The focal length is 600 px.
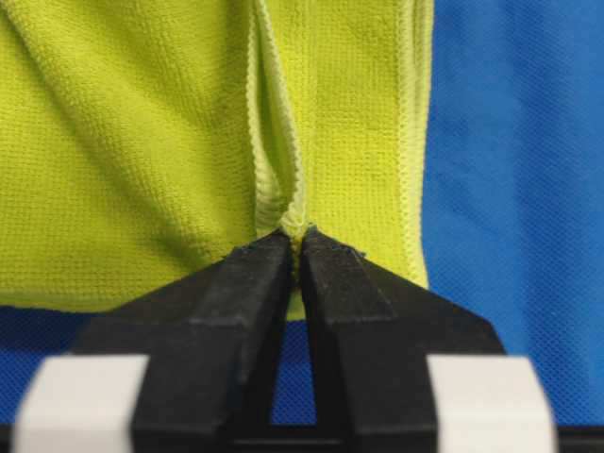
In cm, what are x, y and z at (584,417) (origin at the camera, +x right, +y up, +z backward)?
(7.8, -5.2, -15.8)

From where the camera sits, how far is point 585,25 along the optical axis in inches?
6.96

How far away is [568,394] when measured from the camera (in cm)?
16.0

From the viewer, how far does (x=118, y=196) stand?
156 millimetres

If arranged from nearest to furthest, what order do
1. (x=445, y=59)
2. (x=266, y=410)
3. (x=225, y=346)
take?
(x=225, y=346) < (x=266, y=410) < (x=445, y=59)

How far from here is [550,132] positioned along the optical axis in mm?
170

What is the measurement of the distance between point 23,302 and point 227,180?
0.060 m

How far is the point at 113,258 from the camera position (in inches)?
5.97

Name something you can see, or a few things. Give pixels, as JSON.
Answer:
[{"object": "yellow towel", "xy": [284, 142]}]

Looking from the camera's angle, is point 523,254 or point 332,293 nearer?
point 332,293

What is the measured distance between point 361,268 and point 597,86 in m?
0.104

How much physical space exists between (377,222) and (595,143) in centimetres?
7.0

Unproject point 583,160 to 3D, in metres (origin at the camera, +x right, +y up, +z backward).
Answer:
(0.083, 0.017, -0.170)

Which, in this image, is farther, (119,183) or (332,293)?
(119,183)

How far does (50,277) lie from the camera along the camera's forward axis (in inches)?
5.84

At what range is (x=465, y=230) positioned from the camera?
16.7 cm

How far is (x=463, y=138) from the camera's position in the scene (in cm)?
17.2
